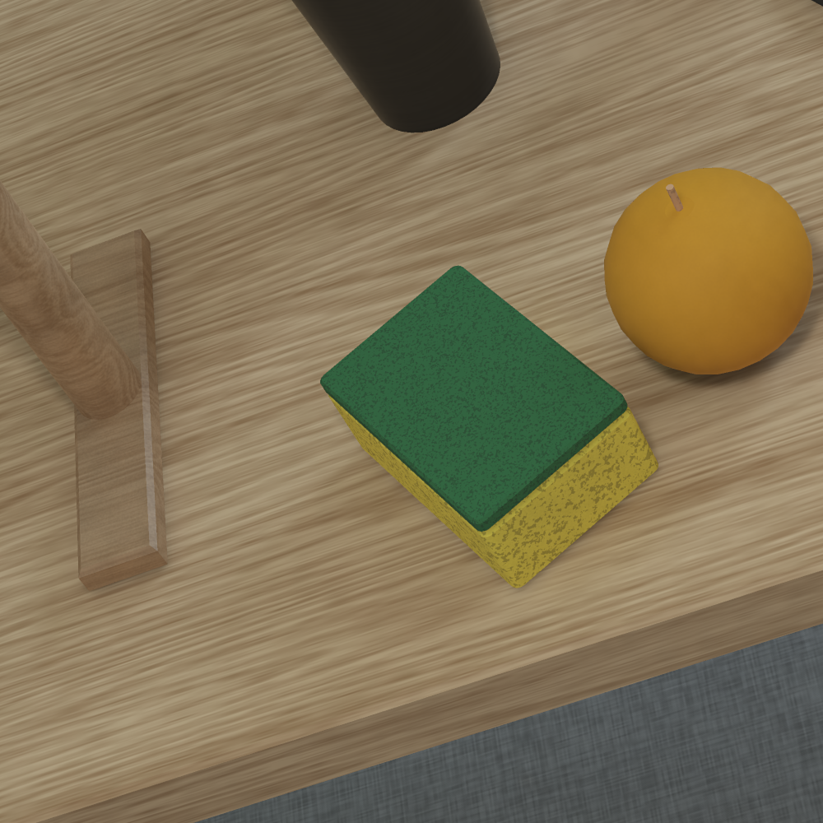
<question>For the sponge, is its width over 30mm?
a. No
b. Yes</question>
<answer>b</answer>
